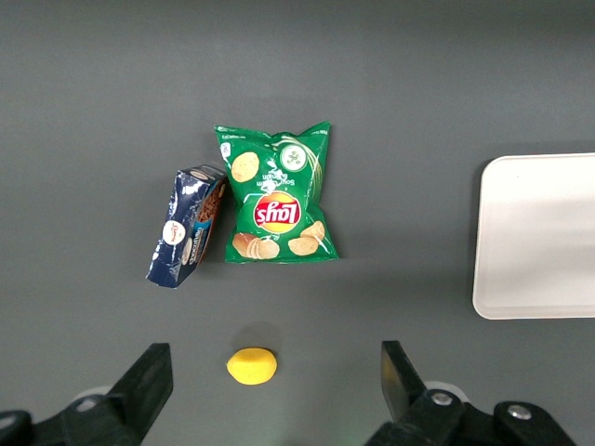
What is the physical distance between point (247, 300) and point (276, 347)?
9.7 cm

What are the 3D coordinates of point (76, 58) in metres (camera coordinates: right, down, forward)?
(-0.313, -0.238, 0.503)

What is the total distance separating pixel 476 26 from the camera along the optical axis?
490 mm

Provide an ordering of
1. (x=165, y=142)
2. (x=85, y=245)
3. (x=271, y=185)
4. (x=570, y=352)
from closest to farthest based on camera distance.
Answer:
(x=271, y=185)
(x=165, y=142)
(x=85, y=245)
(x=570, y=352)

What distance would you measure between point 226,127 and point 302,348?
0.375 m

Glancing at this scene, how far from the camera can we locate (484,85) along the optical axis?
1.667 ft

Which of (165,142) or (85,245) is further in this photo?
(85,245)

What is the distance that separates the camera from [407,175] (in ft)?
1.764

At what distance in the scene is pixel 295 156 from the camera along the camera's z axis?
1.584 ft

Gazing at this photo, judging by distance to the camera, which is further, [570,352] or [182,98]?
[570,352]

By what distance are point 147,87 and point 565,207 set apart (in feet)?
2.111

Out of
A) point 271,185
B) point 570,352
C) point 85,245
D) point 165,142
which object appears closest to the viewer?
point 271,185

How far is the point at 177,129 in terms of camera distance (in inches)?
20.67

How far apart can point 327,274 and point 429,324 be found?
0.191m

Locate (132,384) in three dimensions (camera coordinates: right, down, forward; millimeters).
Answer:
(-52, 49, 112)

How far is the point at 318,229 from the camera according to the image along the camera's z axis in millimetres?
512

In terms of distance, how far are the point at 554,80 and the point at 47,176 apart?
75.2 cm

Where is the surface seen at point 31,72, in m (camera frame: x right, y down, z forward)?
(-0.381, -0.219, 0.508)

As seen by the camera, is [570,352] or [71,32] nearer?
[71,32]

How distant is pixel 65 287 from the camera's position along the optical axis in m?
0.583

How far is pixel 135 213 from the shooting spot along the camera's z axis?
55.3 cm

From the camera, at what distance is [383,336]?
60.6 cm

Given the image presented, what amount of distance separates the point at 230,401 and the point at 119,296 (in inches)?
10.41
